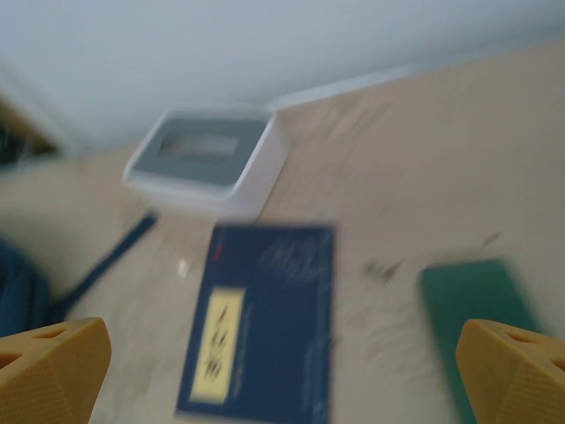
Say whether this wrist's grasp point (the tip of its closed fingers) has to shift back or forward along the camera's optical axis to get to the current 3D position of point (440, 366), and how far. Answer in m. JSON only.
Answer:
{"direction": "forward", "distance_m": 0.170}

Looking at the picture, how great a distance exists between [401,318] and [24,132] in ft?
2.254

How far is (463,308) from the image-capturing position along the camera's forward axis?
252mm

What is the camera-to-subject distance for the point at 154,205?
1.556 ft

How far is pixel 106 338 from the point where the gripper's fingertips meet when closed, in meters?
0.049

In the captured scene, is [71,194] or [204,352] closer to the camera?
[204,352]

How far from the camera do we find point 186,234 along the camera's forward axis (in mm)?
427

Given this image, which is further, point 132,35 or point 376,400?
point 132,35

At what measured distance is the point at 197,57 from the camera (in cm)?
49.5

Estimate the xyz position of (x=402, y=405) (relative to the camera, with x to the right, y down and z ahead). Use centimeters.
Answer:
(9.1, 14.7, 25.9)

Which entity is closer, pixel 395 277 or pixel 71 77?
pixel 395 277

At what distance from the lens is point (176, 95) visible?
1.801ft

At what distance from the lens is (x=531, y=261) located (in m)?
0.285

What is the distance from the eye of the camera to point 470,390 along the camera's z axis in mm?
89

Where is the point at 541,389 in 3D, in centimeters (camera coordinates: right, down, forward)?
(5.0, 3.4, 6.6)

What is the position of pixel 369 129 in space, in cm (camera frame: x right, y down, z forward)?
(10.9, -9.8, 42.4)

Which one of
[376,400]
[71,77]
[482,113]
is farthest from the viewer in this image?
[71,77]

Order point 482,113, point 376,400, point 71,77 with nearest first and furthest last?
point 376,400
point 482,113
point 71,77

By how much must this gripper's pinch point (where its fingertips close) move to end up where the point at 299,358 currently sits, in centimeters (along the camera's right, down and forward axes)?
(1.6, 9.3, 20.2)

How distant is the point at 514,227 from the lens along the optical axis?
304 mm

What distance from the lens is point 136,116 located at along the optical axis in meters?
0.583

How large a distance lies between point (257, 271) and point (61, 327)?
0.266 meters

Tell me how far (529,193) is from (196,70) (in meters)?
0.446

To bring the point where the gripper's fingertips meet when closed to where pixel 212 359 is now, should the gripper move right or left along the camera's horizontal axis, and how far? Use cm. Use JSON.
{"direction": "left", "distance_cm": 6.2}

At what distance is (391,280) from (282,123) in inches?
10.61

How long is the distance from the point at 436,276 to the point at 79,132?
61.8 cm

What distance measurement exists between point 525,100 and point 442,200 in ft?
0.514
